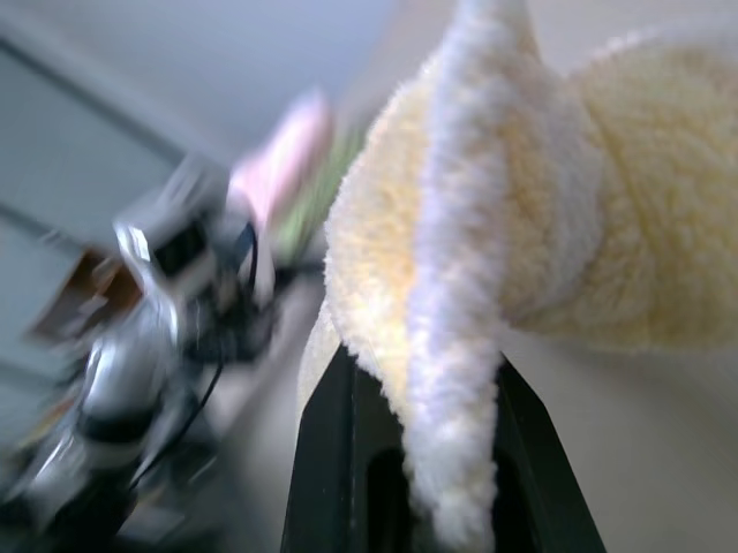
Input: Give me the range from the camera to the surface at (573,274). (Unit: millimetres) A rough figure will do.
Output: Approx. 67 millimetres
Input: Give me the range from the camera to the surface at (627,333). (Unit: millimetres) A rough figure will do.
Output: Approx. 79 millimetres
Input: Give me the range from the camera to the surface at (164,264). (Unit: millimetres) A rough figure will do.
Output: Approx. 286 millimetres
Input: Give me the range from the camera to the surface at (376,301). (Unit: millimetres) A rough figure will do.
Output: Approx. 64 millimetres
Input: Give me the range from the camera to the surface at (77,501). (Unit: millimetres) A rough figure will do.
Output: Approx. 369 millimetres
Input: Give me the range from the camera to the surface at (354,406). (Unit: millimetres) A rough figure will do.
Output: Approx. 63 millimetres
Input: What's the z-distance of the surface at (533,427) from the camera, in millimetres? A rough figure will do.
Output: Approx. 65 millimetres
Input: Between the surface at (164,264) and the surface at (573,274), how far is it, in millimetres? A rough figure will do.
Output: Approx. 269 millimetres
